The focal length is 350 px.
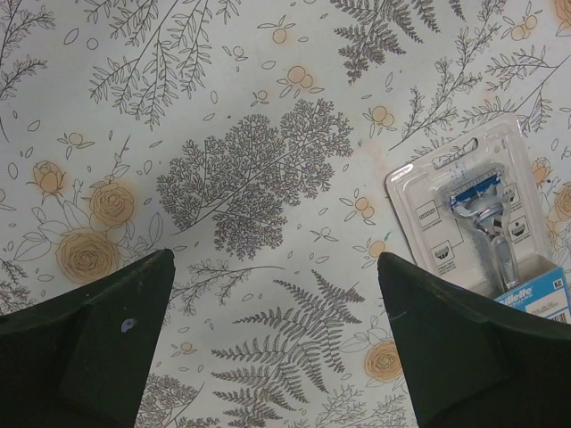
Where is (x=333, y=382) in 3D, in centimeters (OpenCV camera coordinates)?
(4.4, 13.4, 28.1)

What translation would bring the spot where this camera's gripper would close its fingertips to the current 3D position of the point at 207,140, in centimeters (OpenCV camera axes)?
(-4.3, -6.6, 6.9)

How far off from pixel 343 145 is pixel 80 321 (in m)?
0.189

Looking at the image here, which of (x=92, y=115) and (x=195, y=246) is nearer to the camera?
(x=92, y=115)

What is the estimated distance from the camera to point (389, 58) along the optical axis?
220 millimetres

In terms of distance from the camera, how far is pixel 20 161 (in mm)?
208

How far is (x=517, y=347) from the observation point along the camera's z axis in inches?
2.50

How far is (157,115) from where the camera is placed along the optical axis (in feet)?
0.693

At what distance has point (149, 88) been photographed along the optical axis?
207 mm

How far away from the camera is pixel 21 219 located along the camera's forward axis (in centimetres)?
21.7

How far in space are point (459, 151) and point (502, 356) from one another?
0.207 m

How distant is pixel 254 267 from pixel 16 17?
0.654 ft

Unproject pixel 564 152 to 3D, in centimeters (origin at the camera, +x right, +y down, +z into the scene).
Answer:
(21.0, -4.7, 25.4)

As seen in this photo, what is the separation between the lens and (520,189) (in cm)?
25.6

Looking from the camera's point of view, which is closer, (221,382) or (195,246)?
(195,246)

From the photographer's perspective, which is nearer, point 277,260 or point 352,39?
point 352,39

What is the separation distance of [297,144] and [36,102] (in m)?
0.156

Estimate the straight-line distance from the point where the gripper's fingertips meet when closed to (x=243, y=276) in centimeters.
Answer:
10.3

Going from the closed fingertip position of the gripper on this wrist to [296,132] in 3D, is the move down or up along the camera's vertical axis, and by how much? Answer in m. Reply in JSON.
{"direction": "up", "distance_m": 0.072}

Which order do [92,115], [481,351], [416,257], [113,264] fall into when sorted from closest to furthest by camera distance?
[481,351]
[92,115]
[113,264]
[416,257]

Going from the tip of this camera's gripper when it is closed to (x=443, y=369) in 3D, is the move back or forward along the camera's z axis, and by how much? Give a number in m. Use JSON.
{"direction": "back", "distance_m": 0.058}

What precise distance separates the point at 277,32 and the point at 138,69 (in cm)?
8.4

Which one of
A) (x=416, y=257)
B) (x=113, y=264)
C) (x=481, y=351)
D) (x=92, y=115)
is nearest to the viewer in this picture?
(x=481, y=351)

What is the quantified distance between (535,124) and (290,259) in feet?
0.652

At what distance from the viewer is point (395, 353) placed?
11.08 inches

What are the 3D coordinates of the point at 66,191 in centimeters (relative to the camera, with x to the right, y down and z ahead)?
(-13.2, -1.6, 21.6)

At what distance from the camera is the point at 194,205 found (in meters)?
0.229
